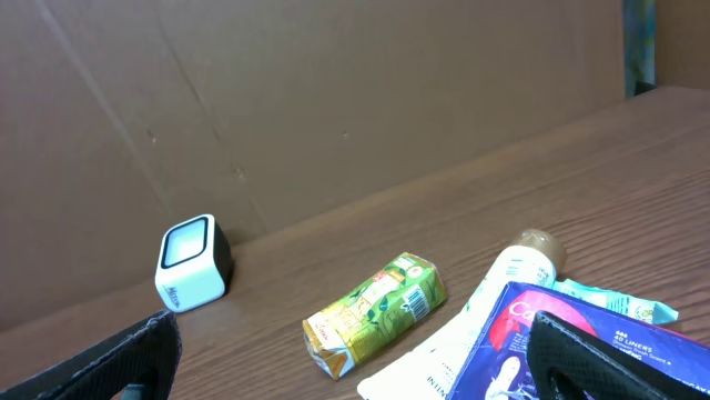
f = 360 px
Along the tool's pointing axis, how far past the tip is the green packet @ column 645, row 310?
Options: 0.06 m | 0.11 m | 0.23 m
0.11 m
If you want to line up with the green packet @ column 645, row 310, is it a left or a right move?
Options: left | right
right
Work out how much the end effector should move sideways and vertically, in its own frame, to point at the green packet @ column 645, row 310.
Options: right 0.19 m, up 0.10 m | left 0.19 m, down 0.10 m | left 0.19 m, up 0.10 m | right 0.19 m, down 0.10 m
right 0.19 m, down 0.10 m
